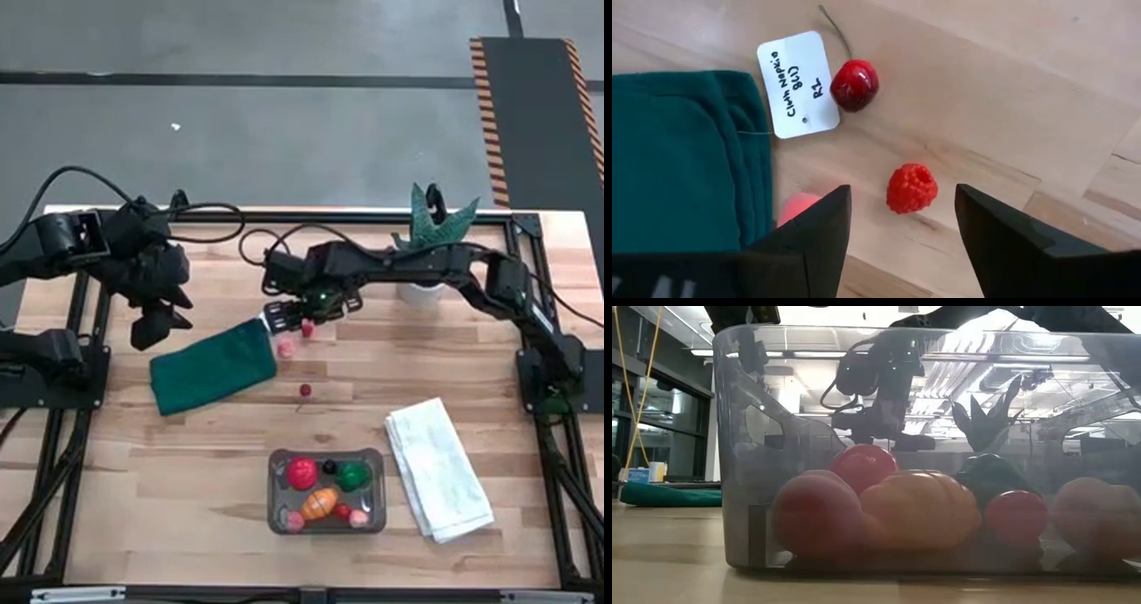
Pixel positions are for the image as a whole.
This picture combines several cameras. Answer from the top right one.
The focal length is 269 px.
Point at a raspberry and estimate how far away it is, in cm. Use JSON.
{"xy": [912, 188], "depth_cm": 12.6}
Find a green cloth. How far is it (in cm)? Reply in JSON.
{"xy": [686, 158], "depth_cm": 15.1}
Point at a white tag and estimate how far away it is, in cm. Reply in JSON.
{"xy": [796, 83], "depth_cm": 13.9}
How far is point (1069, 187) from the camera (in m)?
0.13
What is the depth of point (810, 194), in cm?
14.5
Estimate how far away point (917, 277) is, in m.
0.16
